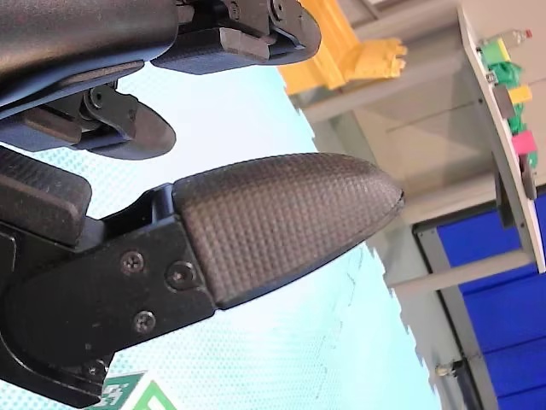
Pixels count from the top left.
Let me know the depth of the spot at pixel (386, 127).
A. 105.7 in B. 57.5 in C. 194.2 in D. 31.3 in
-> A.
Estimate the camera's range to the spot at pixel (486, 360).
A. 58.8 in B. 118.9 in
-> B.
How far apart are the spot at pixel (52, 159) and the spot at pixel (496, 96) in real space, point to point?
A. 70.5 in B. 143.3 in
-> A.
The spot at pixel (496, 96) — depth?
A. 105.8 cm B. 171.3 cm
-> B.
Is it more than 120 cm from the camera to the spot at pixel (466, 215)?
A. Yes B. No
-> A.
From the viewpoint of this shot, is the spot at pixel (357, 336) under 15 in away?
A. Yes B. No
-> B.
